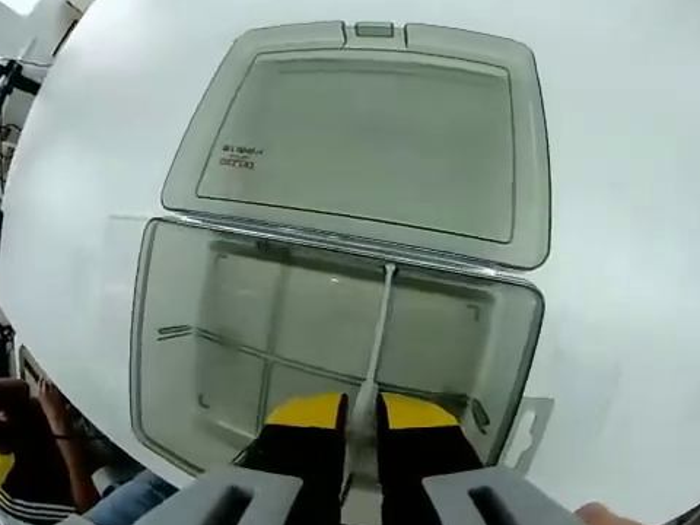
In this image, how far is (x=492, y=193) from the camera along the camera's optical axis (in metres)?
0.12

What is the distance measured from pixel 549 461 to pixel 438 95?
0.20m

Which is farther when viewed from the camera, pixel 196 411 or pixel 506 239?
pixel 196 411

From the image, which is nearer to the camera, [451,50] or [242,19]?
[451,50]

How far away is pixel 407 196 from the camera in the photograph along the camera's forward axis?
0.404 ft

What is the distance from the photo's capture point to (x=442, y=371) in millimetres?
133

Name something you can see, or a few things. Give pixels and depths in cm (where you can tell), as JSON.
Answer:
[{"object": "white table", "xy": [677, 194]}, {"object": "open clear box", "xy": [152, 340]}, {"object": "thin clear divider", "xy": [374, 340]}, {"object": "flat lid", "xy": [363, 143], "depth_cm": 12.9}]

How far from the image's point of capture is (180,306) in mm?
145

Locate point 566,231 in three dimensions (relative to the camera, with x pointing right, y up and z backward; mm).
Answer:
(109, 15, -126)

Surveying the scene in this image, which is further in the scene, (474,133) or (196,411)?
(196,411)

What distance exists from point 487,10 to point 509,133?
12.0 centimetres

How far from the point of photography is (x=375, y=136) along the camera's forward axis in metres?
0.13

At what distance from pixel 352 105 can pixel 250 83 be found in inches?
2.40

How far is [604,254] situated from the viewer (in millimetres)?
120

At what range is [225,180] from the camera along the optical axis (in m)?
0.13

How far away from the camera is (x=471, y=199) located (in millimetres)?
117

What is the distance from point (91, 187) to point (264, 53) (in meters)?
0.20

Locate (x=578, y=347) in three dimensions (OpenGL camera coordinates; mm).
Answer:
(116, -44, -120)
